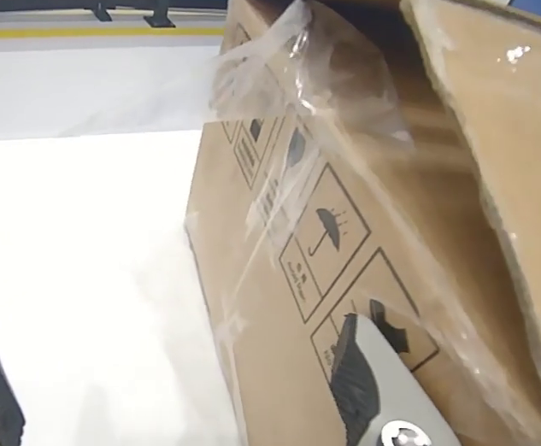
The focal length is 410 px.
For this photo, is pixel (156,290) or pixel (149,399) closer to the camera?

pixel (149,399)

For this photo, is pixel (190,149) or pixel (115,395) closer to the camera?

pixel (115,395)

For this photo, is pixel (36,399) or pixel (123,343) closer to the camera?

pixel (36,399)

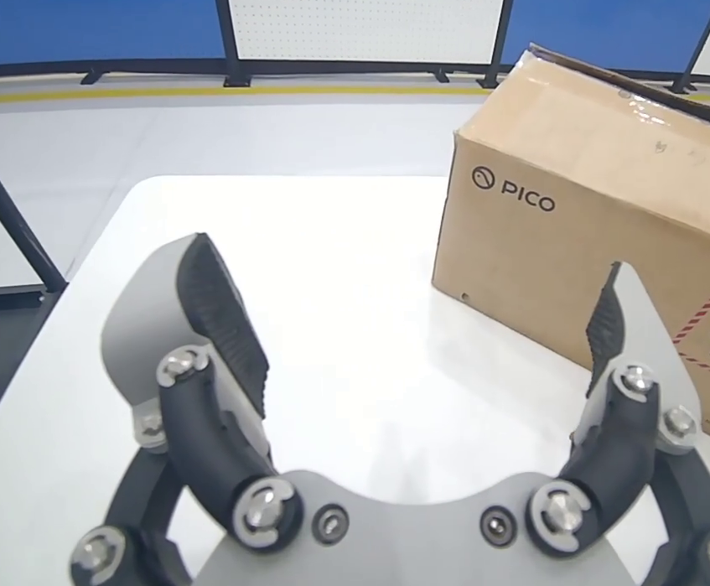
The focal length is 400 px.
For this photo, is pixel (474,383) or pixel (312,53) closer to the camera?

pixel (474,383)

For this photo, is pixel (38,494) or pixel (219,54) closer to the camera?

pixel (38,494)

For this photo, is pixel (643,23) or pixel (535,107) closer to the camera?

pixel (535,107)

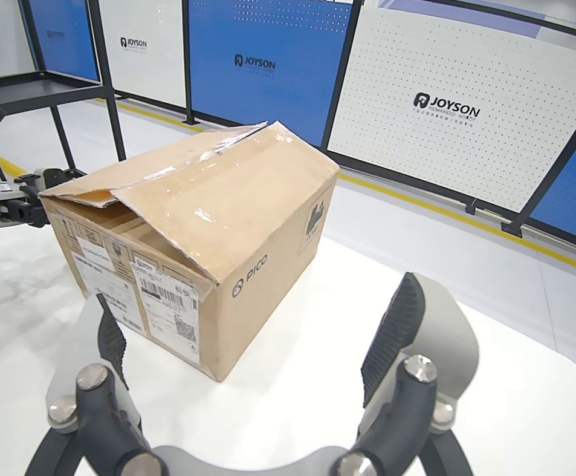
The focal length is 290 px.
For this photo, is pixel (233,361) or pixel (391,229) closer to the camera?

pixel (233,361)

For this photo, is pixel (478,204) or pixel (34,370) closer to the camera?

pixel (34,370)

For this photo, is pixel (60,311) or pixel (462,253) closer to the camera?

pixel (60,311)

